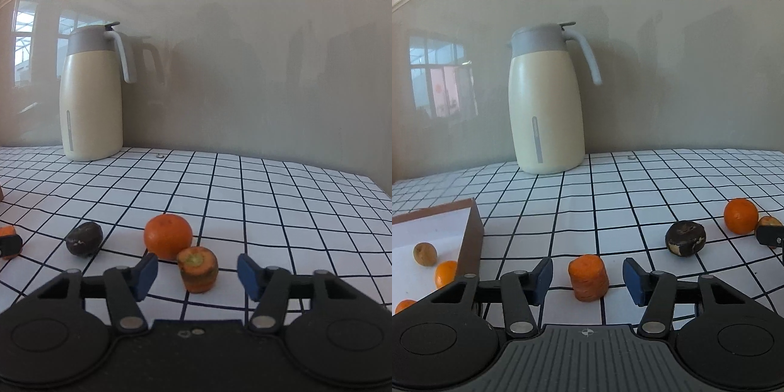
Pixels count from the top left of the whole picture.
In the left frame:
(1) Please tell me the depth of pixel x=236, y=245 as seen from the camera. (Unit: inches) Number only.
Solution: 8.6
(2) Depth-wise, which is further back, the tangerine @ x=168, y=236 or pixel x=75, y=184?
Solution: pixel x=75, y=184
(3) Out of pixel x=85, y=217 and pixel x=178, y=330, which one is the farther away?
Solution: pixel x=85, y=217
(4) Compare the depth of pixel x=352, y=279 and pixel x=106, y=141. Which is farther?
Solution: pixel x=106, y=141
